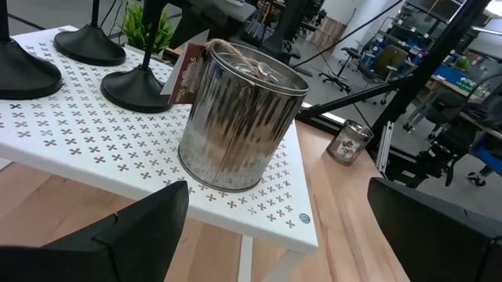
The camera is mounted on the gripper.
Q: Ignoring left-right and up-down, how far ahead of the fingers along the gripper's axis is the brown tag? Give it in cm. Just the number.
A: 9.8
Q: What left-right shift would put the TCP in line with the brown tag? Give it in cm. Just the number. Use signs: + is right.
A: -6.2
